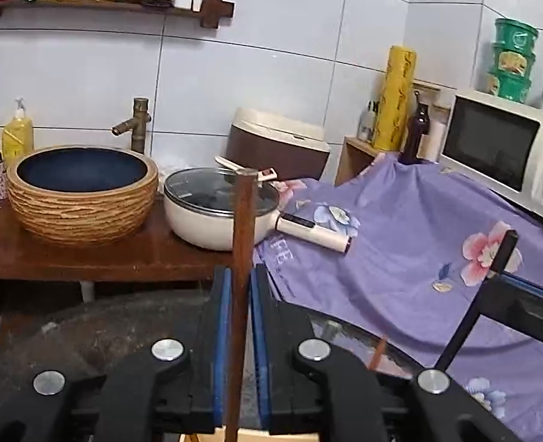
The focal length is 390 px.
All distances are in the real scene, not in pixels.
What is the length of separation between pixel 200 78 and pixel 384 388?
1.18m

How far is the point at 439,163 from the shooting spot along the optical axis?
1.12 meters

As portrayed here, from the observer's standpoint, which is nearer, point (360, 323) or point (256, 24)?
point (360, 323)

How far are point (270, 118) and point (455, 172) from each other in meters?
0.57

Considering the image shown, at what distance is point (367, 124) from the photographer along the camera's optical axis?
1.37 meters

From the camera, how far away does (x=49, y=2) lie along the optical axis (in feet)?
2.53

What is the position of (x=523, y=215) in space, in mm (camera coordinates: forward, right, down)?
(841, 654, 6)

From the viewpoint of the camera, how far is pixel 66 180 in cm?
95.5

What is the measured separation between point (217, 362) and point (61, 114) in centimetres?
116.2

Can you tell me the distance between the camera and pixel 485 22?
3.228 ft

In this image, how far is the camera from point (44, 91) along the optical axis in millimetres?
953

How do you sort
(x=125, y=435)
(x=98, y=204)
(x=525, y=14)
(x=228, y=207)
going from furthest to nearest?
(x=525, y=14)
(x=228, y=207)
(x=98, y=204)
(x=125, y=435)

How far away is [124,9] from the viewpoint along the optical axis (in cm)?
87.0

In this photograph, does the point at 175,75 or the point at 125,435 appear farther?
the point at 175,75

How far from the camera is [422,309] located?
836 millimetres

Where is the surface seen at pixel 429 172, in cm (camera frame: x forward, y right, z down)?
(107.0, 47.2, -13.2)

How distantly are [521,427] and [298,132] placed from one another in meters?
0.98

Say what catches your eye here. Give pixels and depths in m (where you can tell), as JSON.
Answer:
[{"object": "round glass table", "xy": [93, 330]}, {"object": "brown chopstick", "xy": [241, 255], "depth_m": 0.122}, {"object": "woven basin", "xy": [84, 192]}, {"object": "microwave", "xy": [513, 148], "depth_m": 0.855}, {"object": "wooden side table", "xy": [66, 254], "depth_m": 0.768}, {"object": "purple flowered cloth", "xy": [432, 255], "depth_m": 0.950}]
